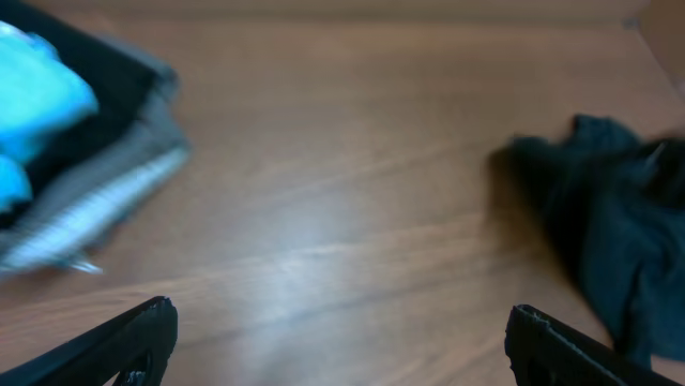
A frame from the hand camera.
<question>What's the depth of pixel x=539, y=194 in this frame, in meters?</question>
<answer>Pixel x=539, y=194 has a depth from the camera of 0.553 m.</answer>
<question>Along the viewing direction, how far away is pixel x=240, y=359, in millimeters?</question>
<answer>Pixel x=240, y=359 has a depth from the camera of 374 mm.</answer>
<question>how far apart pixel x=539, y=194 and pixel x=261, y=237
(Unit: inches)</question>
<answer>Going straight from pixel x=539, y=194 to pixel x=261, y=237 covers 17.2 in.</answer>
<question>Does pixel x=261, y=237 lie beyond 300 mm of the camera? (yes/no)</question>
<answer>yes</answer>
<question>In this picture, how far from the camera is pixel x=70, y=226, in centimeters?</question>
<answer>In this image, the depth of pixel x=70, y=226 is roughly 31.9 cm.</answer>
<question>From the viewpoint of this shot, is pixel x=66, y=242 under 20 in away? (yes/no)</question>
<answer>yes</answer>
